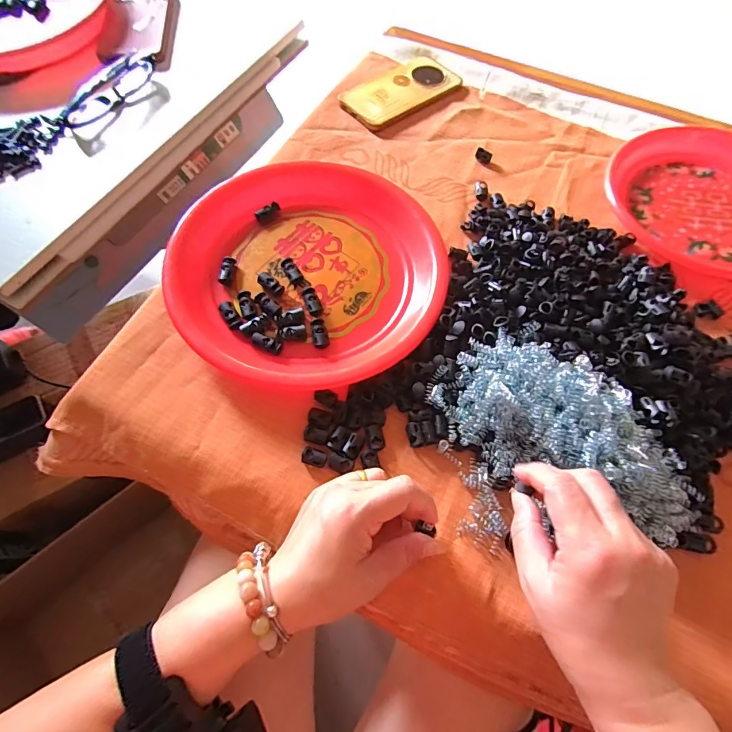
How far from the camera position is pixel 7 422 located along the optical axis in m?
0.600

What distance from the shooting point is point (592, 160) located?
0.494 meters

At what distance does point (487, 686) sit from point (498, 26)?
276.8 centimetres

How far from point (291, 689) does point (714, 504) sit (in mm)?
382

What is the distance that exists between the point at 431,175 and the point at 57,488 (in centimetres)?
68.8

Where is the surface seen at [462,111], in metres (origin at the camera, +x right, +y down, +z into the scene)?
(0.126, -0.332, 0.524)

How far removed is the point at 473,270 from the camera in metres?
0.396

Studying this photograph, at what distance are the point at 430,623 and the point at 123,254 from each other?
556 mm

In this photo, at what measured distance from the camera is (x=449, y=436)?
33.0cm

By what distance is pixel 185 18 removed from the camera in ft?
1.775

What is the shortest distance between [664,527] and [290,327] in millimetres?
327

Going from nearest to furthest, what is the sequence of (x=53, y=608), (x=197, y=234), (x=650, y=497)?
(x=650, y=497) → (x=197, y=234) → (x=53, y=608)

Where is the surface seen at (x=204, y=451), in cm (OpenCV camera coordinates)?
(-13.0, 6.9, 32.4)

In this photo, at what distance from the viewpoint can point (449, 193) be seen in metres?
0.461

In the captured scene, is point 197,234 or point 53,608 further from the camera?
point 53,608

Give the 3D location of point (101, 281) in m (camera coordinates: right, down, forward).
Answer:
(-0.343, -0.109, 0.522)

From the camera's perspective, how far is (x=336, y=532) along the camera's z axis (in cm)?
24.6

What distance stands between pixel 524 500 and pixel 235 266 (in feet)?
1.071

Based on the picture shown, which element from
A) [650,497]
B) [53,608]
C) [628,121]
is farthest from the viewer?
[53,608]

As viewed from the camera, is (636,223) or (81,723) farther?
(636,223)

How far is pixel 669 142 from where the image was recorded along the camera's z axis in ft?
1.514

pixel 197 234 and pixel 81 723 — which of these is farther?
pixel 197 234

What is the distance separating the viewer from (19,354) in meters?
0.652
